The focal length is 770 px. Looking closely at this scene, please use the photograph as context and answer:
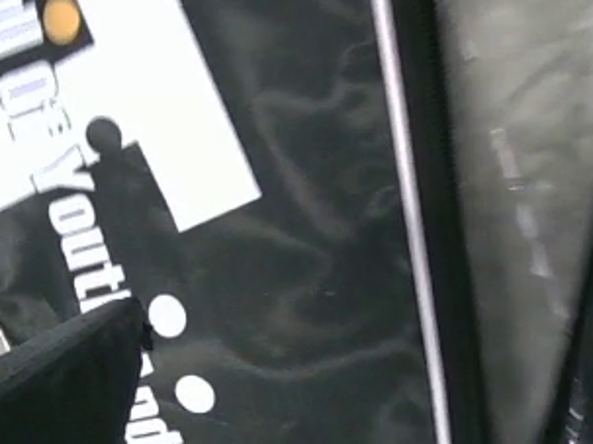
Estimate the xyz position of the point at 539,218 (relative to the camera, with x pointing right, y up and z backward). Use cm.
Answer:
(7.0, 0.1, -21.4)

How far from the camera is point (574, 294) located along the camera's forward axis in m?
0.216

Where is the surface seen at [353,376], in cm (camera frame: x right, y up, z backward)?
(1.6, -4.3, -21.2)

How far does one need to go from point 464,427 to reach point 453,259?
4.6 cm

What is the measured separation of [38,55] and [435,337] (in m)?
0.135

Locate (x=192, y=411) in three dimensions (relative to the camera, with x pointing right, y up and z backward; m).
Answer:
(-0.030, -0.056, -0.228)

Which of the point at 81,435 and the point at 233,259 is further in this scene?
the point at 233,259

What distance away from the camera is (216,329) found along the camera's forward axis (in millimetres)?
221

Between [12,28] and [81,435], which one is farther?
[12,28]

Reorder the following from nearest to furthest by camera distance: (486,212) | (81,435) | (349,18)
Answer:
(81,435), (349,18), (486,212)

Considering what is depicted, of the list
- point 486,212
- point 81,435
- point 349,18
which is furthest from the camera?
point 486,212

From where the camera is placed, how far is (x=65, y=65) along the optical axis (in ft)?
0.728

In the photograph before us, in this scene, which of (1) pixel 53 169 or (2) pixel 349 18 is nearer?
(2) pixel 349 18

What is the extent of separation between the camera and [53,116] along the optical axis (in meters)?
0.225

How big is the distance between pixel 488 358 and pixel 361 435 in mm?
46

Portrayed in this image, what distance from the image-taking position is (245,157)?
0.692ft

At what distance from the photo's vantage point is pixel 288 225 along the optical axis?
210 mm

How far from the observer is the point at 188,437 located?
0.231m

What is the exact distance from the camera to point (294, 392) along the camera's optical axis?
0.716ft

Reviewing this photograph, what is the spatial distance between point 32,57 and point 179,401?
0.106 meters

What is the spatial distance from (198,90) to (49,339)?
10.3 centimetres

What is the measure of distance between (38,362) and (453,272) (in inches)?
4.87

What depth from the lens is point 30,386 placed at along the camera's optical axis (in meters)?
0.109
